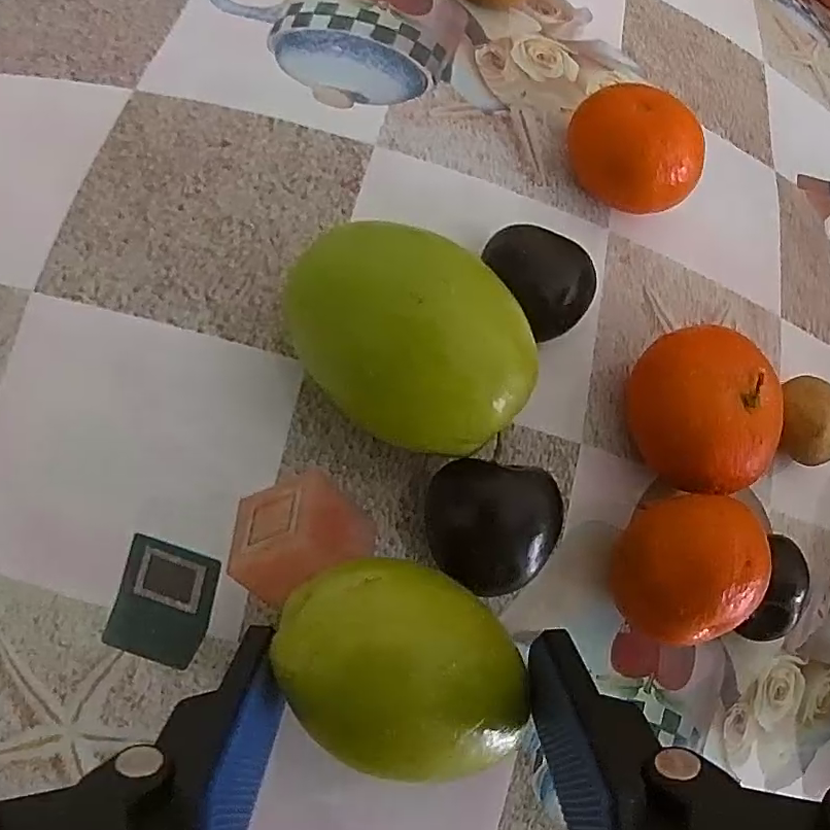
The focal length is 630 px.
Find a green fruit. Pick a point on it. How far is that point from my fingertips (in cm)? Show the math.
Where the fingertips would meet: at (399, 639), depth ≈ 13.1 cm
Green fruit: at (404, 327), depth ≈ 10.5 cm
Forward = object depth - fingertip depth = 10.5 - 13.1 = -2.6 cm
Right of the fingertips ≈ 0.1 cm
Down from the fingertips ≈ -6.0 cm
Straight-line distance = sqrt(forward^2 + right^2 + down^2) = sqrt((-2.6)^2 + 0.1^2 + (-6.0)^2) = 6.5 cm
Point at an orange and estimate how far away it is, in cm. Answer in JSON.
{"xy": [633, 137], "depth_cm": 13.1}
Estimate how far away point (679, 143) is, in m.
0.130
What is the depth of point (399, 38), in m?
0.149
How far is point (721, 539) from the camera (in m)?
0.116
